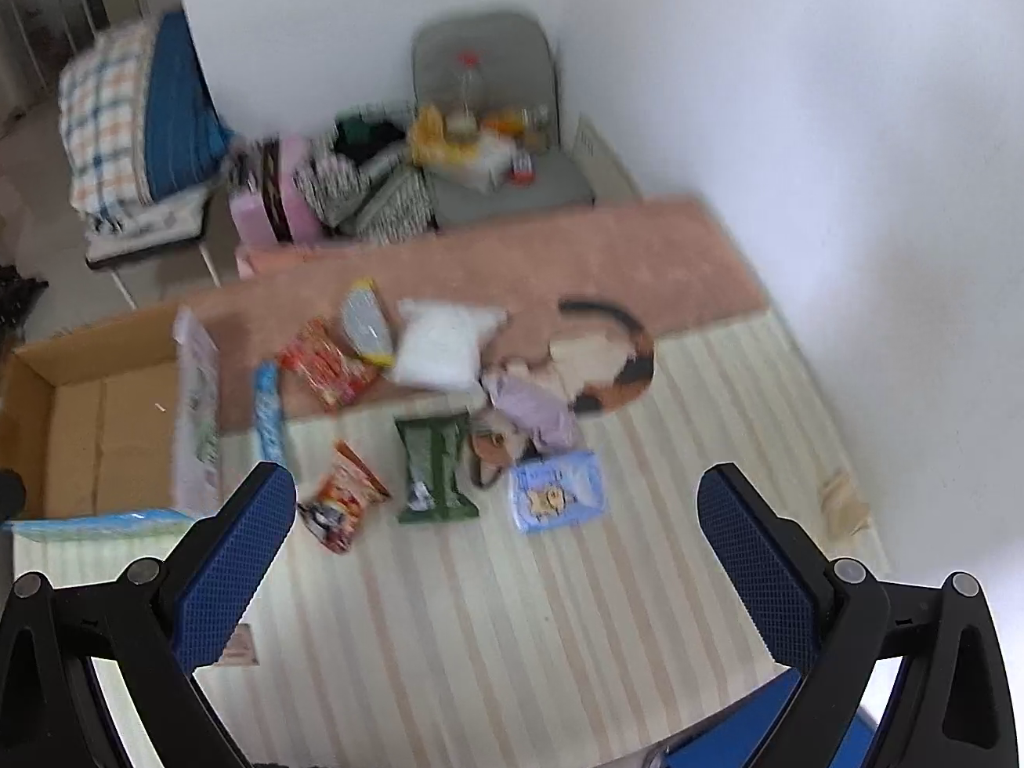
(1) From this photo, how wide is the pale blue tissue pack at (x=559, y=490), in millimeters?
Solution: Approximately 100 millimeters
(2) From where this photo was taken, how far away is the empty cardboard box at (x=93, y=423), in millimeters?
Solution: Approximately 496 millimeters
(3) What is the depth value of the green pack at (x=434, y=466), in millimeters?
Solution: Approximately 478 millimeters
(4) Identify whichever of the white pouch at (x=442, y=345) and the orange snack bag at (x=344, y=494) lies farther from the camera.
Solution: The white pouch
